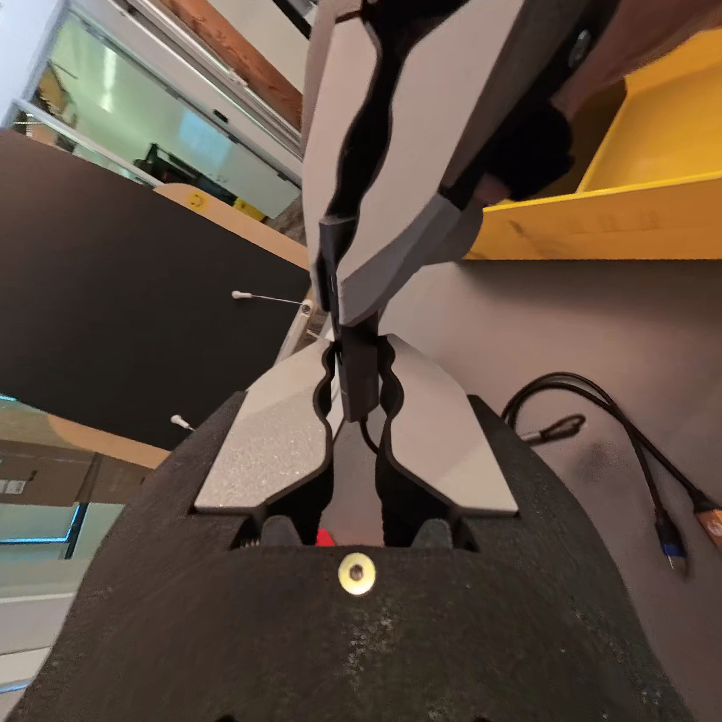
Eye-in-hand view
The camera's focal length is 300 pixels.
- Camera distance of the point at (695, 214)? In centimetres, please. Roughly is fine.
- 19 centimetres
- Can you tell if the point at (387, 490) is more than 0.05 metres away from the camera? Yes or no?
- Yes
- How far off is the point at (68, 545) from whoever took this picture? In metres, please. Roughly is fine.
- 3.13 metres
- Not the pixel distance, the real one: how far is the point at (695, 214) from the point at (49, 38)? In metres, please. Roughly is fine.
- 4.53 metres
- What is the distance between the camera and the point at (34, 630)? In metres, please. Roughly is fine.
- 2.18 metres
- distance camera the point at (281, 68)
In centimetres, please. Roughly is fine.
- 398 centimetres
